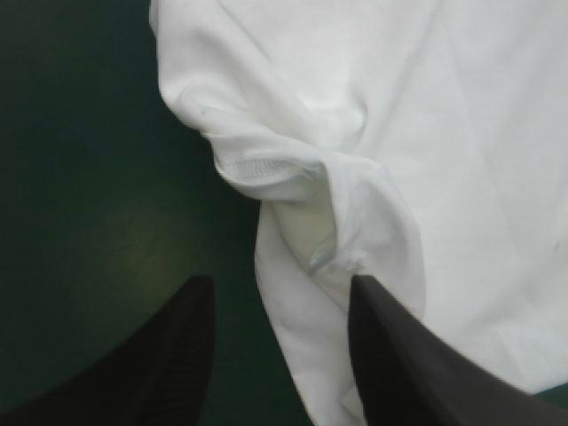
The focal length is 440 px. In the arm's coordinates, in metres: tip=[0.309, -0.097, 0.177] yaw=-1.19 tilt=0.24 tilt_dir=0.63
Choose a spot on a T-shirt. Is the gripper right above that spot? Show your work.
T-shirt: pixel (426, 132)
Where the gripper would land: (293, 240)
Offset right in the image ≈ 0.060 m
Offset up in the image ≈ 0.046 m
Image right, in the arm's axes = (cos(yaw), sin(yaw)) = (cos(-1.19), sin(-1.19)) = (0.372, -0.928)
Image up, in the arm's axes = (-sin(yaw), cos(yaw)) = (0.928, 0.372)
Move = offset right · image right + offset up · image up = 0.060 · (0.372, -0.928) + 0.046 · (0.928, 0.372) = (0.065, -0.039) m
New position = tip + move = (0.309, -0.097) + (0.065, -0.039) = (0.374, -0.136) m
Distance to move = √(0.065² + (-0.039)²) = 0.076 m
Lined up (within 0.02 m)? 0.076 ≥ 0.02, so no
